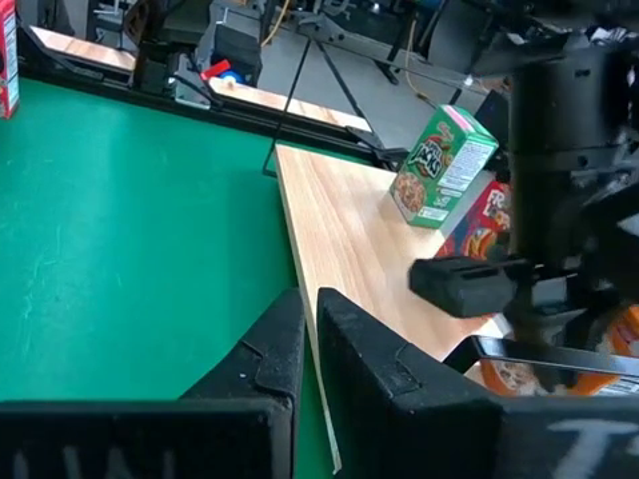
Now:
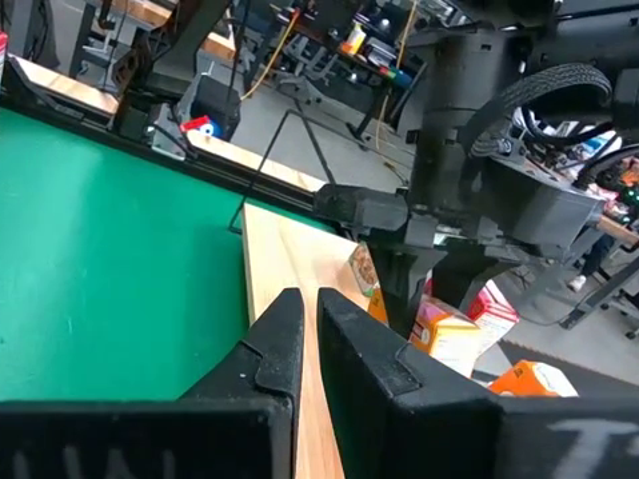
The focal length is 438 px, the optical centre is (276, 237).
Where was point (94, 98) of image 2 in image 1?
[111, 57]
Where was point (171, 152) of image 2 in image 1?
[195, 102]
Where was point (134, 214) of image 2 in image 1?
[166, 167]
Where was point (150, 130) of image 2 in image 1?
[171, 81]
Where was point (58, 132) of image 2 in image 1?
[81, 96]
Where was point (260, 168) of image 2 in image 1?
[287, 109]
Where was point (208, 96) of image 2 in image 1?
[227, 47]
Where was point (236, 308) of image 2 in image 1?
[280, 248]
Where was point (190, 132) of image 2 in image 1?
[211, 80]
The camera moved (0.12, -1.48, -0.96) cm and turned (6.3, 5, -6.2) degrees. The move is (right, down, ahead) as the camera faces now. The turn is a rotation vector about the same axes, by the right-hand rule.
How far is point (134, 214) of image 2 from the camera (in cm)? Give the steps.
Match in image 1: (166, 167)
Lens distortion: small
With the camera's turn undone = (166, 167) rotated by (-6.3, -5, 6.2) degrees = (132, 201)
Shift in y = 201 - 214 = -13 px
Pixels from centre = 201 - 237 = -36 px
Depth = (focal length * move down - pixels from centre * move ahead) / shift = (438 * (-1.48) - (-36) * (-0.96)) / (-13) = (-648.24 - 34.56) / (-13) = -682.8 / (-13) = 52.5 cm
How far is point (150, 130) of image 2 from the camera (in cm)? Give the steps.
Match in image 1: (171, 81)
Lens distortion: small
With the camera's turn undone = (171, 81) rotated by (-6.3, -5, 6.2) degrees = (149, 118)
Shift in y = 118 - 130 = -12 px
Pixels from centre = 118 - 237 = -119 px
Depth = (focal length * move down - pixels from centre * move ahead) / shift = (438 * (-1.48) - (-119) * (-0.96)) / (-12) = (-648.24 - 114.24) / (-12) = -762.48 / (-12) = 63.5 cm
